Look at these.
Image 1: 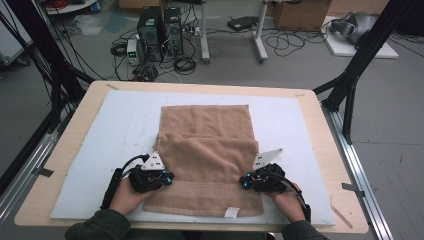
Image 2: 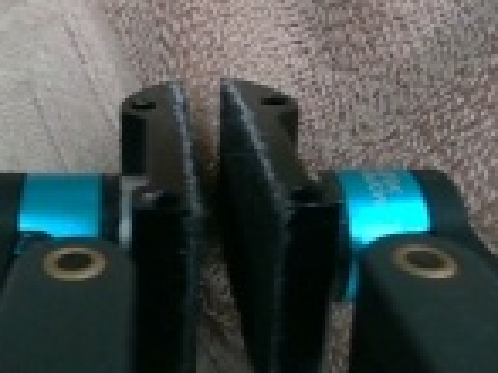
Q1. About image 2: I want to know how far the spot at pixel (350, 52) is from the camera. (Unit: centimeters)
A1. approximately 12.3 centimetres

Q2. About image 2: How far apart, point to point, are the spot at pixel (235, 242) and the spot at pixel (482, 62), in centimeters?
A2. approximately 5.1 centimetres

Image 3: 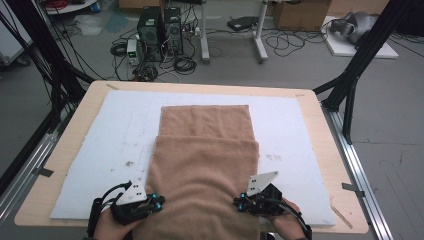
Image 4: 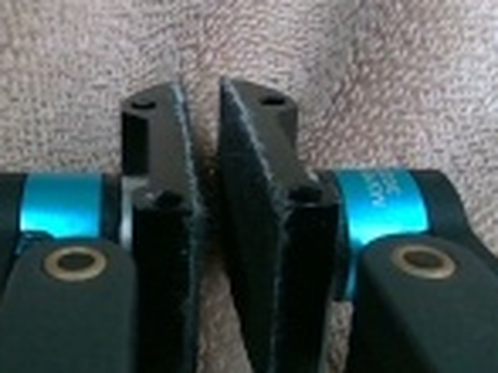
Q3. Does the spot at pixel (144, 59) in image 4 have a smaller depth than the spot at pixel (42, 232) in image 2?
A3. no

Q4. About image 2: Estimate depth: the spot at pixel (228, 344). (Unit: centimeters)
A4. approximately 11.2 centimetres

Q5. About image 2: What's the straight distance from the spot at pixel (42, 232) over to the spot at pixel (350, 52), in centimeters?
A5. approximately 6.5 centimetres

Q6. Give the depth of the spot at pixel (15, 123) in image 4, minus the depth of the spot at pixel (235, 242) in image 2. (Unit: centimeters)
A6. 2.0 centimetres

